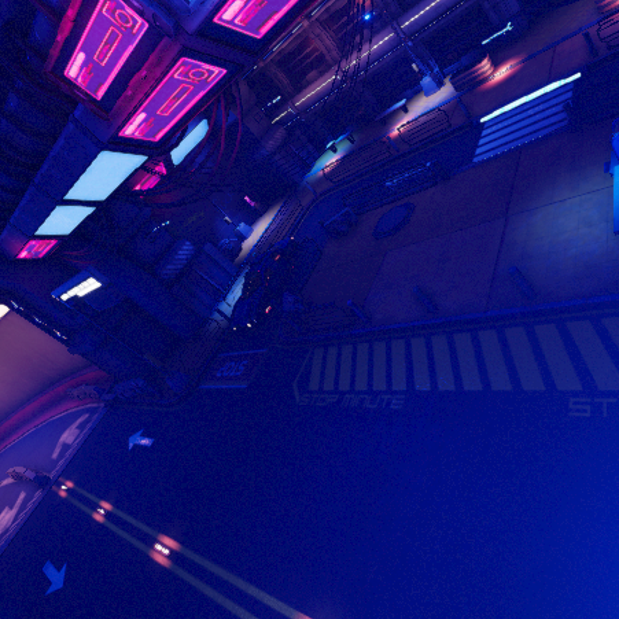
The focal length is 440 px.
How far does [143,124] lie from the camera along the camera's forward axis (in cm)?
1080

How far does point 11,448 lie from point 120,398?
18345mm

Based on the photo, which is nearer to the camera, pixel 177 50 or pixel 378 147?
pixel 177 50

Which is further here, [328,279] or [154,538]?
[328,279]

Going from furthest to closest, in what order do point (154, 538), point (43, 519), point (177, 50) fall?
point (43, 519) > point (154, 538) > point (177, 50)

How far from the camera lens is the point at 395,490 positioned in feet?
34.5

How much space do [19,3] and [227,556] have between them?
14.5 m

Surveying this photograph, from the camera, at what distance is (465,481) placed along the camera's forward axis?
944 cm

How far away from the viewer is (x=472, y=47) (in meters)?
24.1

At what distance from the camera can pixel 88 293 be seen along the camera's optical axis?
17199 millimetres

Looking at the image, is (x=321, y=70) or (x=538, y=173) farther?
(x=321, y=70)

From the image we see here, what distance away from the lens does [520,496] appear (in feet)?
27.9

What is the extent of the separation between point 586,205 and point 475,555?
909 cm

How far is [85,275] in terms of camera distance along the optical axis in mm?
15660

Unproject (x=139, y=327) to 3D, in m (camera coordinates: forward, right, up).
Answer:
(26.24, -9.77, -0.87)

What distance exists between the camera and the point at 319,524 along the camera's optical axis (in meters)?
11.5

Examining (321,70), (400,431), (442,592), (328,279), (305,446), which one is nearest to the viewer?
(442,592)

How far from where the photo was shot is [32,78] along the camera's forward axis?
10685mm

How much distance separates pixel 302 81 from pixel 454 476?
29.4m

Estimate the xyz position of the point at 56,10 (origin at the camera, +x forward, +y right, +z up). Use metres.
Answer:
(8.62, -5.17, 6.16)

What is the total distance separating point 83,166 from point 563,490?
14.2m

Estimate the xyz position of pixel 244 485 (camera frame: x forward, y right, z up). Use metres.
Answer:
(14.48, -1.95, -5.34)

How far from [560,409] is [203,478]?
39.6 feet
